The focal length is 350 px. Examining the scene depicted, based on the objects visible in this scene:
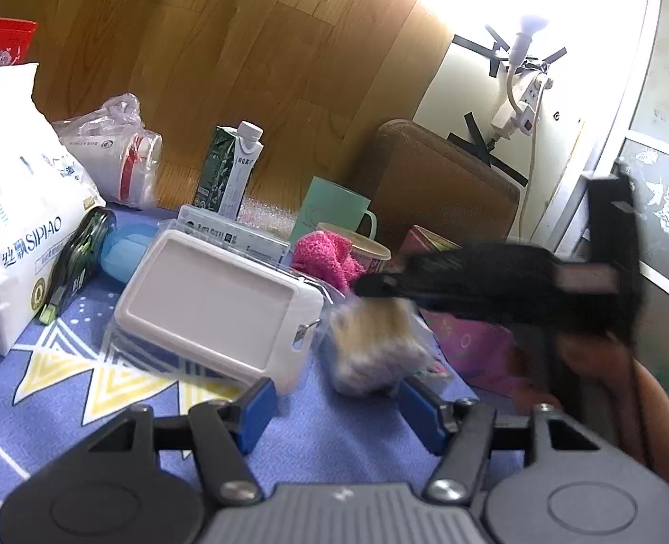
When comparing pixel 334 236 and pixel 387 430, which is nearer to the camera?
pixel 387 430

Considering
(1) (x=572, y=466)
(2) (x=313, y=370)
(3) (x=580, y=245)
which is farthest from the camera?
(3) (x=580, y=245)

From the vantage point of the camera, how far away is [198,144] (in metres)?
0.427

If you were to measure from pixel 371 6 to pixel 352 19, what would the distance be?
0.037m

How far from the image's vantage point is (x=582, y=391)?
14.2cm

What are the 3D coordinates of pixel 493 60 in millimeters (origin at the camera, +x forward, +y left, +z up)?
(491, -272, 377)

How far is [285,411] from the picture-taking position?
0.173 m

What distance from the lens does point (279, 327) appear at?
0.606 feet

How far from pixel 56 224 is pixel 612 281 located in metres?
0.288

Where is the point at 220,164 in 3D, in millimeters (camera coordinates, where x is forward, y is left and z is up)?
(356, 123, 118)

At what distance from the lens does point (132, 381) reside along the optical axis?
0.143 meters

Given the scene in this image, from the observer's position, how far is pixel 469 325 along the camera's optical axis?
297 mm

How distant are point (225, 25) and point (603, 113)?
0.794 m

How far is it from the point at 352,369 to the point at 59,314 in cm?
17.1

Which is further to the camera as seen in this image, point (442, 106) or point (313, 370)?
point (442, 106)

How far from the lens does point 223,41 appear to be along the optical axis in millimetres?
372

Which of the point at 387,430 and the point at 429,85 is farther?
the point at 429,85

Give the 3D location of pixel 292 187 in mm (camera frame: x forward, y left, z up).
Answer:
(501, 61, 123)

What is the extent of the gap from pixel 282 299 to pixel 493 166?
559 mm

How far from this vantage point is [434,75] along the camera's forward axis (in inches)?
18.86

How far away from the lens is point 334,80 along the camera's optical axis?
1.459 ft

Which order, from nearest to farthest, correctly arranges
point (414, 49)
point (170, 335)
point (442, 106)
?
point (170, 335) → point (414, 49) → point (442, 106)

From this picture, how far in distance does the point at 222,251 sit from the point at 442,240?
428 millimetres
